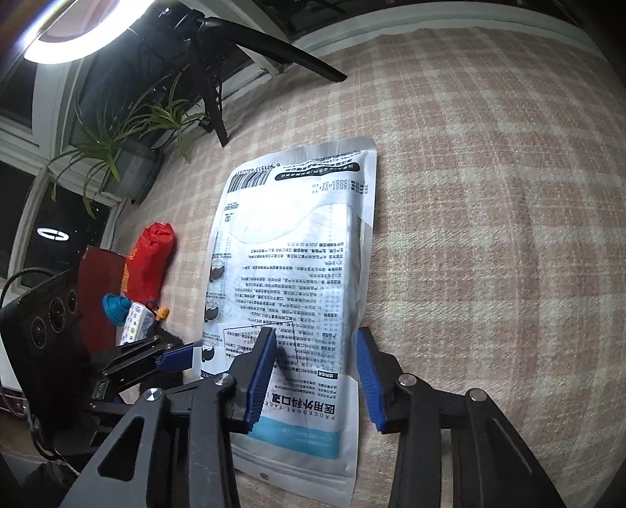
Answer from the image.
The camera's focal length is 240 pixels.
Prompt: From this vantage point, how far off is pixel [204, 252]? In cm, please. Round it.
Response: 23

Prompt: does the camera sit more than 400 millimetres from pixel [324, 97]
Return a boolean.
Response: false

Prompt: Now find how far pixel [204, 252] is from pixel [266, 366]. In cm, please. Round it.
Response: 17

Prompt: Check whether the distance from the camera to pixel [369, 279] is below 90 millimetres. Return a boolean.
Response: false

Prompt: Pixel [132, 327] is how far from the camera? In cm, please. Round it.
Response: 23

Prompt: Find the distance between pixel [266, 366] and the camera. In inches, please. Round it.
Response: 4

